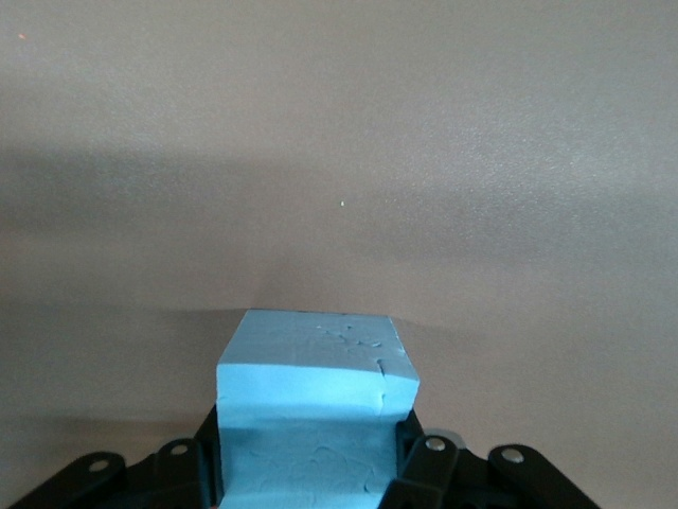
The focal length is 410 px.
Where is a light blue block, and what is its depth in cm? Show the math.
Position in the image: (316, 387)
Edge pixels: (217, 409), (410, 409)
Span in the image = 410 - 217 = 193 px
Physical span ≈ 5.7 cm
Distance from the camera = focal length · physical span / span in the image = 410 · 5.7 / 193 = 12.1 cm
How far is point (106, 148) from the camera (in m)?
0.163
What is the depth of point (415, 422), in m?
0.128
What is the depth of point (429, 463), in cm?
10.5
